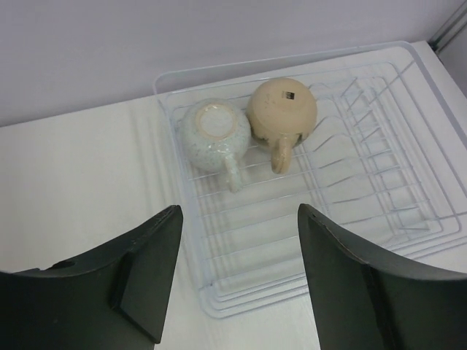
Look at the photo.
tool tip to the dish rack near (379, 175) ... 412 mm
